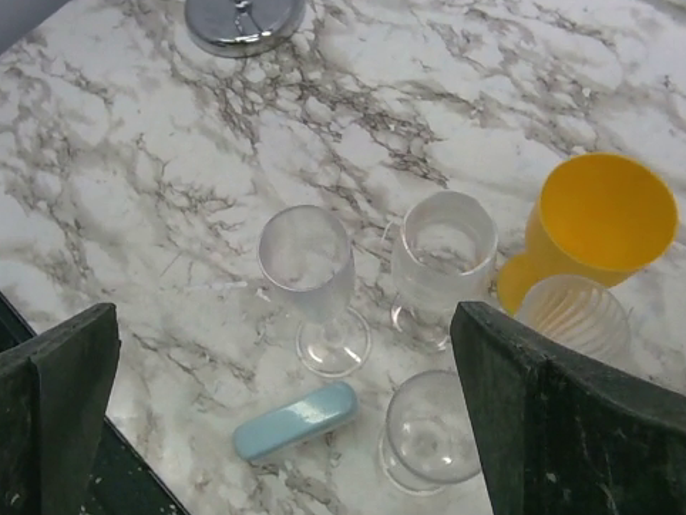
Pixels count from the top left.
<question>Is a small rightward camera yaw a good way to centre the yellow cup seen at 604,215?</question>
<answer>yes</answer>
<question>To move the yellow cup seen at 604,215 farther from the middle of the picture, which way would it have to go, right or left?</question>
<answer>right</answer>
